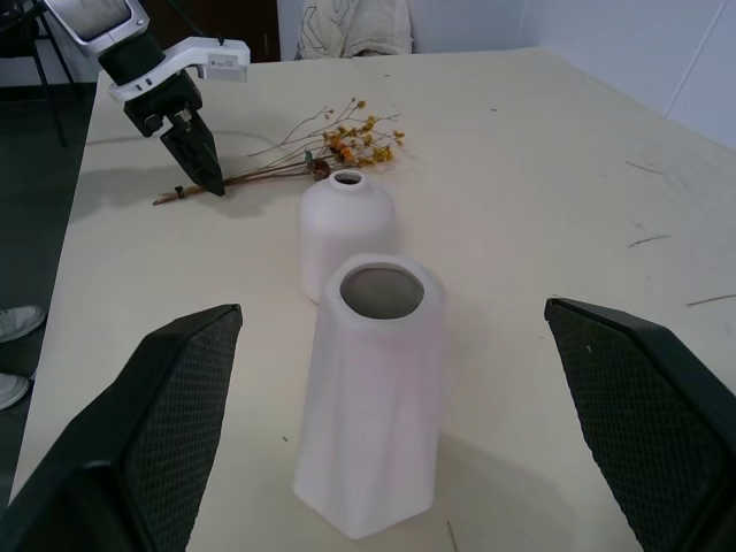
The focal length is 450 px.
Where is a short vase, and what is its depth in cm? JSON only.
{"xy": [346, 230], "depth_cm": 30.1}
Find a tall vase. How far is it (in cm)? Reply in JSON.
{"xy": [370, 403], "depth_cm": 17.5}
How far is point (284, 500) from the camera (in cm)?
23.8
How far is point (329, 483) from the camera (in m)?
0.22
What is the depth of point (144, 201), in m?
0.43
